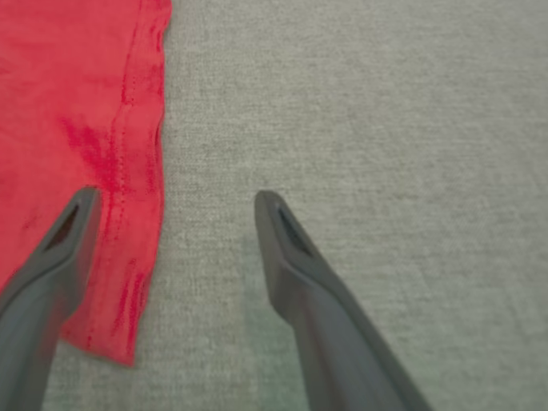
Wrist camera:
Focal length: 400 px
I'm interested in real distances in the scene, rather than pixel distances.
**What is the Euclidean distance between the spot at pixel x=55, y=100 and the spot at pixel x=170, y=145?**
5.0cm

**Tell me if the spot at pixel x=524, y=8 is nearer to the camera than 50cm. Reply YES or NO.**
YES

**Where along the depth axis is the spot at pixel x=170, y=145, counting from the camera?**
13.3cm

